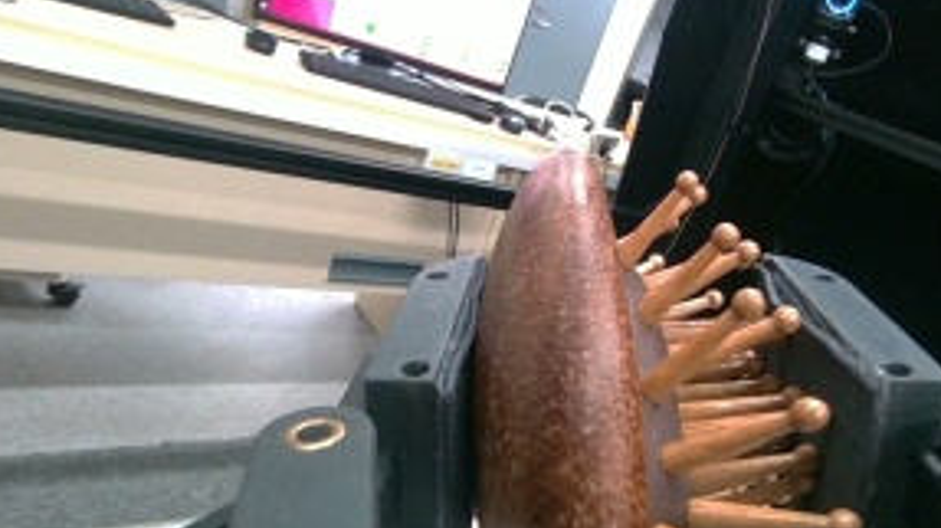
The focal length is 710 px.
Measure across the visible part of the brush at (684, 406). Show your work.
Actual size: about 4.1 cm
Edge pixels: (476, 410), (827, 404)
Apparent size = sqrt((827 - 476)^2 + (410 - 404)^2) = 351 px
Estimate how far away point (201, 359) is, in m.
1.663
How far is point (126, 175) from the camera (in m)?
1.207
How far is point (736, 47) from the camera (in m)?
1.362
